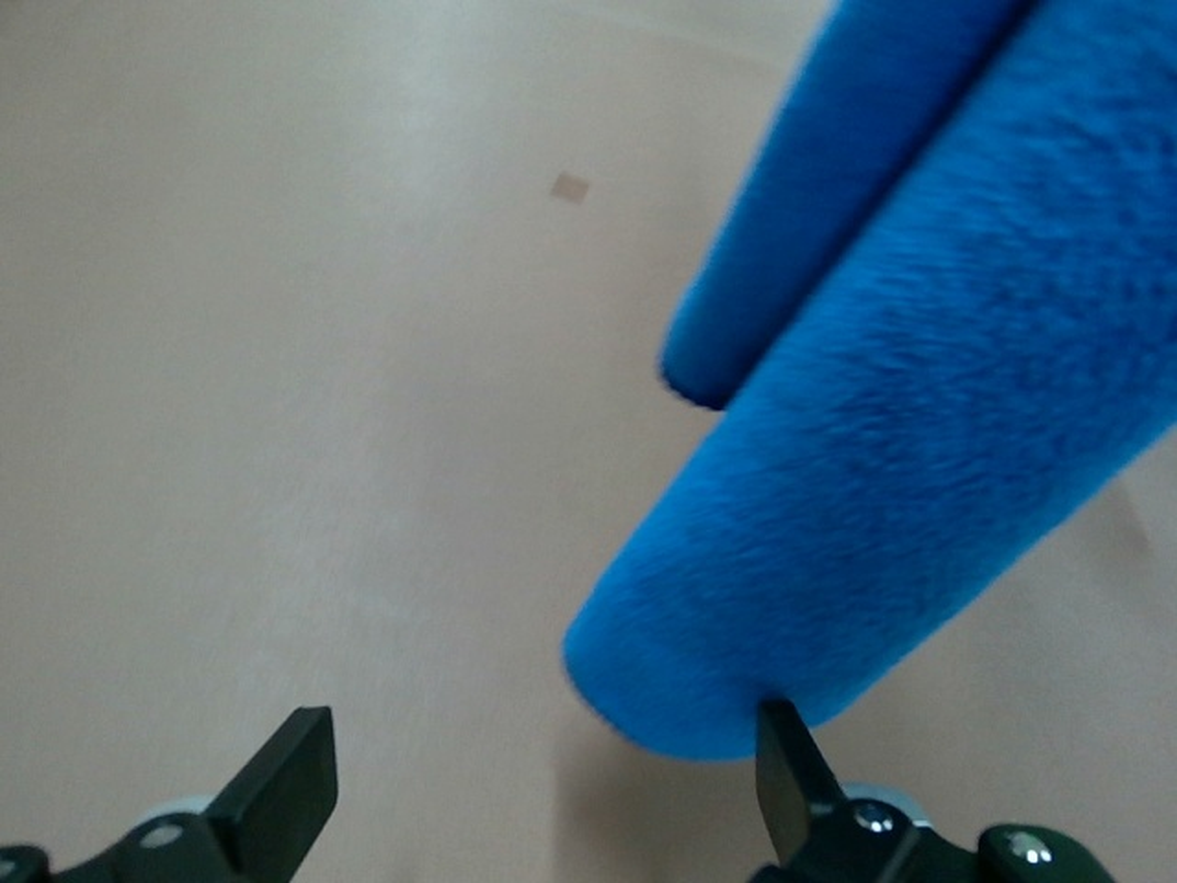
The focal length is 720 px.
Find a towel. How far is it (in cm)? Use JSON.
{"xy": [920, 368], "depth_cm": 11.8}
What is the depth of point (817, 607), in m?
0.144
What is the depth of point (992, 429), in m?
0.119
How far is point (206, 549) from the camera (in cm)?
31.8
